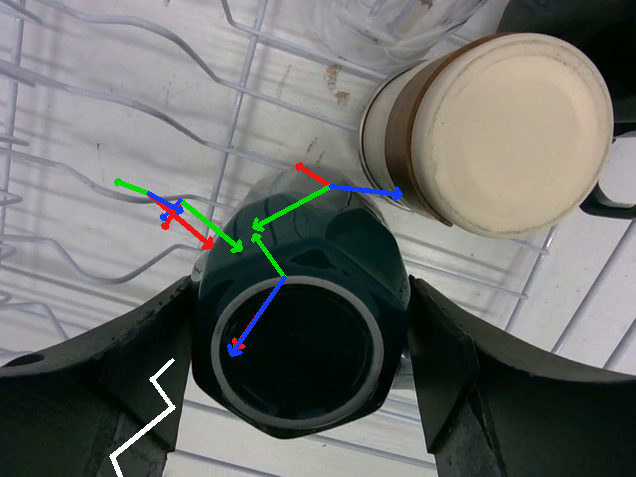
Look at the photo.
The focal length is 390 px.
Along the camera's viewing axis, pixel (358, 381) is 10.6 centimetres out.
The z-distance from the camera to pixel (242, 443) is 29.1 centimetres.
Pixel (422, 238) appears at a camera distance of 23.7 centimetres.
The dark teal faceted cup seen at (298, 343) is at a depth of 10.3 centimetres.
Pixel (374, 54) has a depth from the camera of 20.5 centimetres.
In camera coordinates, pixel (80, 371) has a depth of 7.4 centimetres.
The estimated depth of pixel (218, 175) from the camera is 22.7 centimetres.
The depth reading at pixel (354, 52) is 20.4 centimetres.
